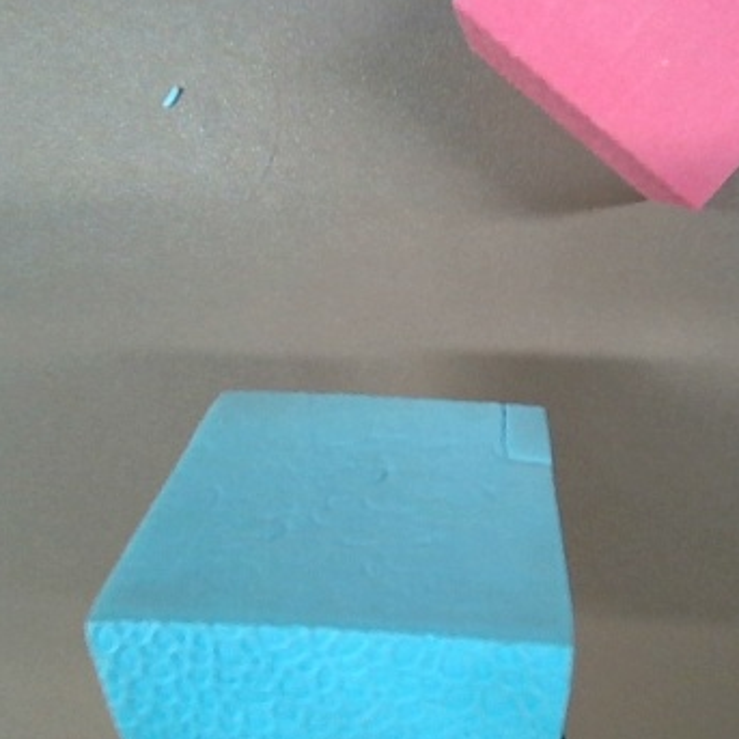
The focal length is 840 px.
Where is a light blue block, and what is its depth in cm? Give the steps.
Position in the image: (332, 632)
Endpoints: (88, 641), (570, 668)
Apparent size = √((570 - 88)² + (668 - 641)²) = 483 px
Actual size ≈ 5.9 cm
Depth = focal length × actual size / apparent size = 840 × 5.9 / 483 = 10.3 cm
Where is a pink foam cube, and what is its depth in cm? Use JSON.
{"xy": [666, 20], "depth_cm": 14.9}
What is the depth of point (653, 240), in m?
0.215
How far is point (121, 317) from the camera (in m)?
0.240
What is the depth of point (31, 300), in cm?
24.2
